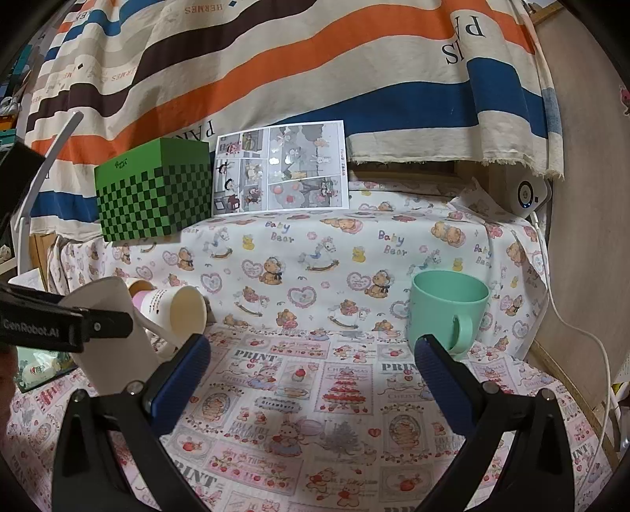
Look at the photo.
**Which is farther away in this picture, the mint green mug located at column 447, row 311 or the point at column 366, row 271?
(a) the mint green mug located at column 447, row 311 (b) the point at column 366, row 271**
b

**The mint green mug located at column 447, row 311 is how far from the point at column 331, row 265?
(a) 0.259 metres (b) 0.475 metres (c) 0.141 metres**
c

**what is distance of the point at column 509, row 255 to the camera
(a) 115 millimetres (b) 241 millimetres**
b

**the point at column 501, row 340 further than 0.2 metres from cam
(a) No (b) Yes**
b

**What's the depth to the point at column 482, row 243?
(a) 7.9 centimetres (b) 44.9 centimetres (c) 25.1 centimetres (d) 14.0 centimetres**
c

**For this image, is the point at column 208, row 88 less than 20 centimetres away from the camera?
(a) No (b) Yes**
a

